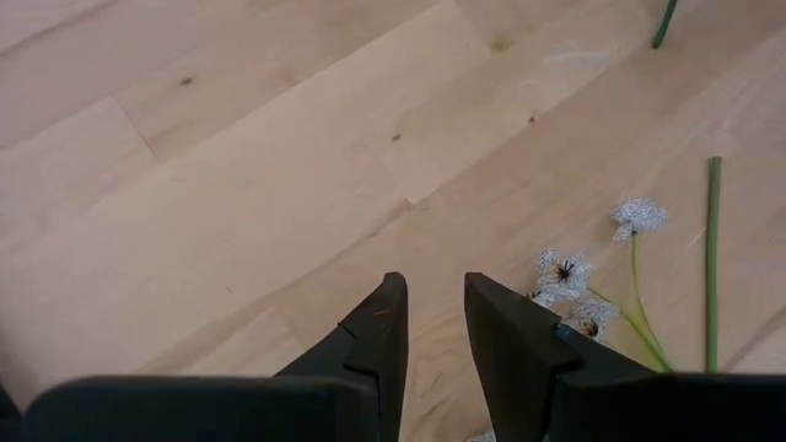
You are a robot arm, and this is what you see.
how far do the fingers have to go forward to get to the stem @ [714, 204] Answer: approximately 5.8 inches
How far left or right of the fingertips is the stem @ [714, 204]? Answer: 7.7 inches right
